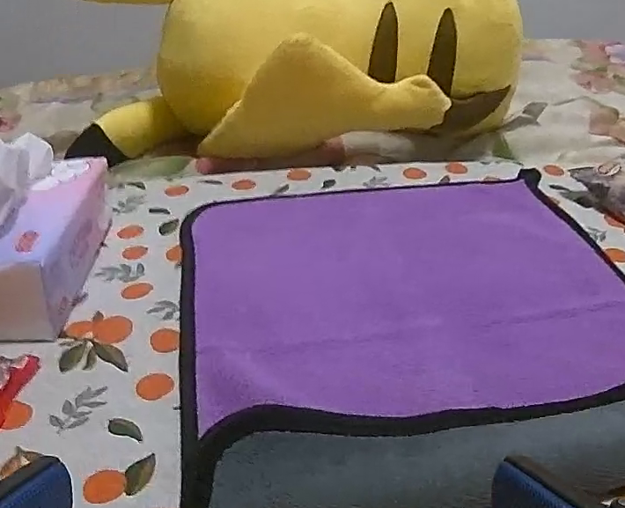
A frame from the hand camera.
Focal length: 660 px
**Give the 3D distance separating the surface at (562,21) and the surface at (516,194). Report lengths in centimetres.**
roughly 146.4 centimeters

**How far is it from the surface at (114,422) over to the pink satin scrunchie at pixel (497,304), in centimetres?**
I can't find the pink satin scrunchie in this picture.

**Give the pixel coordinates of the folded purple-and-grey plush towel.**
(395,299)

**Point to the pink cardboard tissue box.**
(17,264)

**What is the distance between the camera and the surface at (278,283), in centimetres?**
roughly 41.4 centimeters

